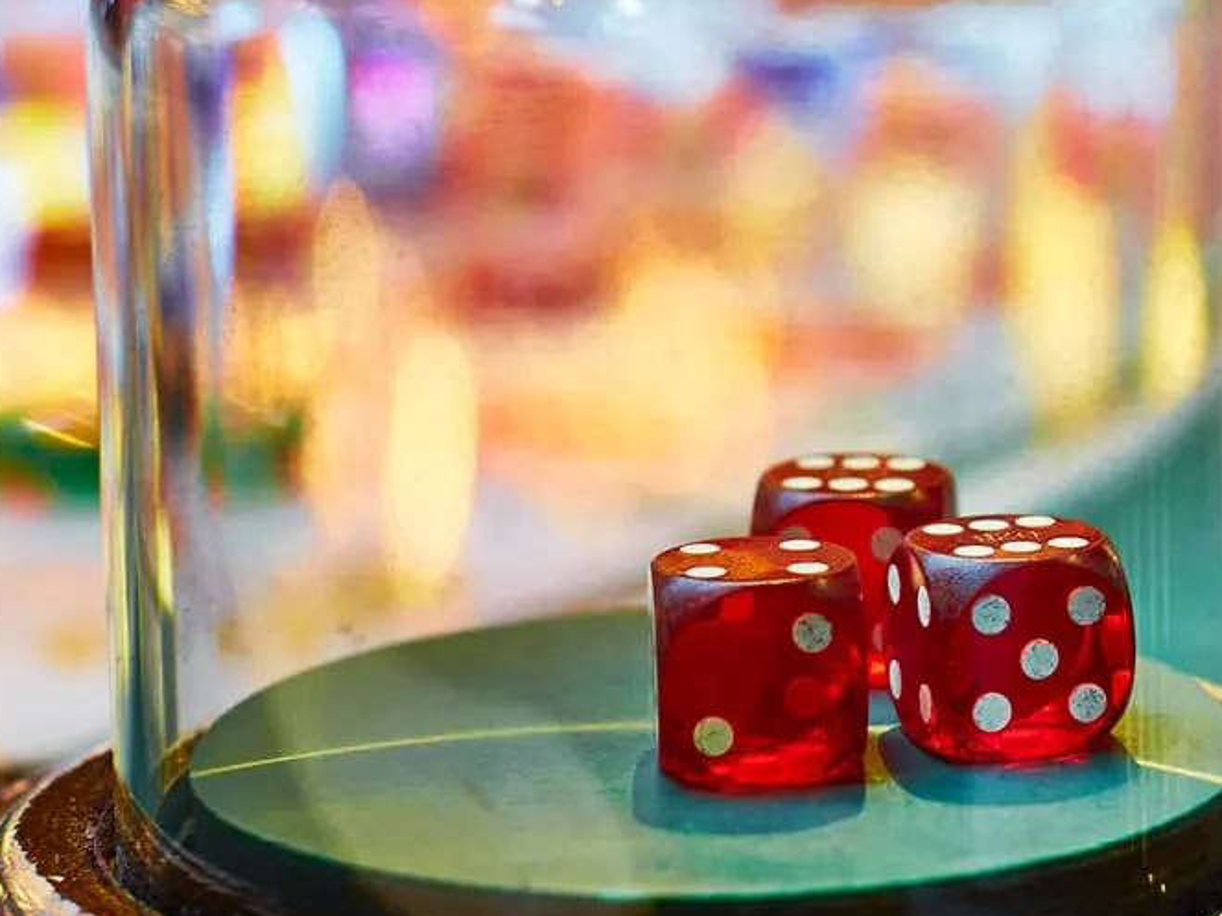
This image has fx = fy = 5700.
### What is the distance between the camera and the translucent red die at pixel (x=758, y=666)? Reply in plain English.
45.3 cm or so.

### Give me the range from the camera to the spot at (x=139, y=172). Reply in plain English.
I'd say 48.7 cm.

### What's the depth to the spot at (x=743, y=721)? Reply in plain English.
45.4 cm.

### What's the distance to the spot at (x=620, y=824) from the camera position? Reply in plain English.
I'd say 44.8 cm.

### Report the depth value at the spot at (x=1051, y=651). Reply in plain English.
It's roughly 46.0 cm from the lens.

